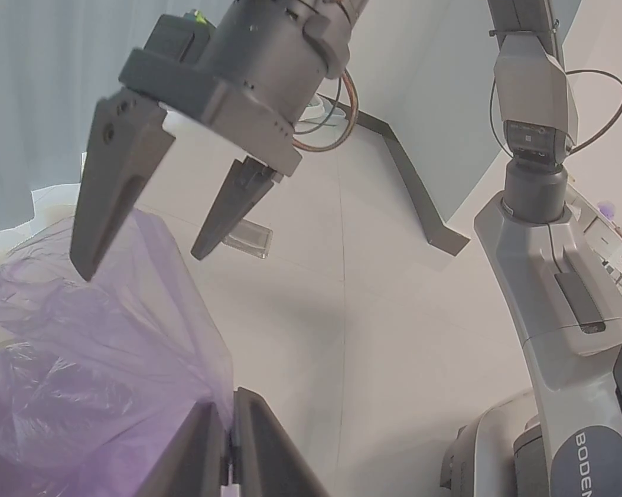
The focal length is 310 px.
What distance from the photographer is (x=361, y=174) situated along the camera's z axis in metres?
1.374

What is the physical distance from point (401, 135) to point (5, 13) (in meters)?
1.765

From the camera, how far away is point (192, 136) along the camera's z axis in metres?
1.106

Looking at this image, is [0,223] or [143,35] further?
[143,35]

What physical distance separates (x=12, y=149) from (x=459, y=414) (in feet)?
3.530

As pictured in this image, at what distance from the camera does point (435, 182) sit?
1269mm

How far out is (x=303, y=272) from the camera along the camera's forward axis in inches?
31.04

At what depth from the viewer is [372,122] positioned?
6.112 feet

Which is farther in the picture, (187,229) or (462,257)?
(462,257)

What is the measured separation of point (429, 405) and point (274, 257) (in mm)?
508

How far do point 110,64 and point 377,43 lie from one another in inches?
58.22

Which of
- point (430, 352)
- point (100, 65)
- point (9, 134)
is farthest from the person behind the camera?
point (430, 352)

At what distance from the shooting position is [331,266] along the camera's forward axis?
84.1cm

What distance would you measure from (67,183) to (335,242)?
74.9 centimetres

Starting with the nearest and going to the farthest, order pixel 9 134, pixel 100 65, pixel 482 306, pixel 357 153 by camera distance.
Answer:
pixel 9 134
pixel 100 65
pixel 482 306
pixel 357 153

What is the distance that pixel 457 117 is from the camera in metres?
1.208

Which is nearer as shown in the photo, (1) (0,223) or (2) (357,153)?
(1) (0,223)

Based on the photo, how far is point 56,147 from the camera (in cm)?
47.6

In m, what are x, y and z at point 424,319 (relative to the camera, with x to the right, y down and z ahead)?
(0.319, 0.193, 0.851)

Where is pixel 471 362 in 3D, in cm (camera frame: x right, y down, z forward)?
(45.9, 31.0, 81.9)

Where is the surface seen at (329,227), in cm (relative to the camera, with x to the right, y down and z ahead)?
(5.8, -6.5, 97.2)

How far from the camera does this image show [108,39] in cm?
50.5

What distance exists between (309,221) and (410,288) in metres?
0.364
